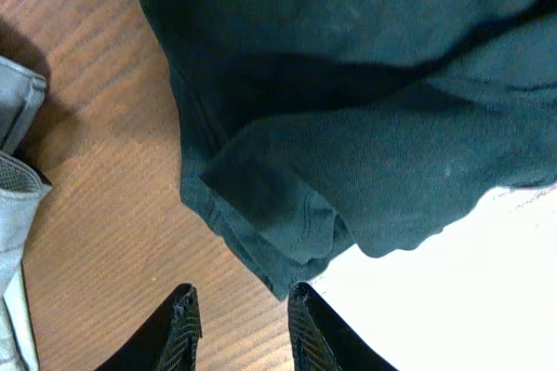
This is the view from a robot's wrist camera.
Operator: The gripper must shift which way to line up with the cloth located at (410, 90), left or right?
Robot: right
Operator: how far do the fingers have to go forward to get to the cloth located at (410, 90)
(in millimeters) Leave out the unit.
Robot: 81
Operator: Camera frame question: should the TCP go up or down to point at the cloth located at (410, 90)?
Robot: up
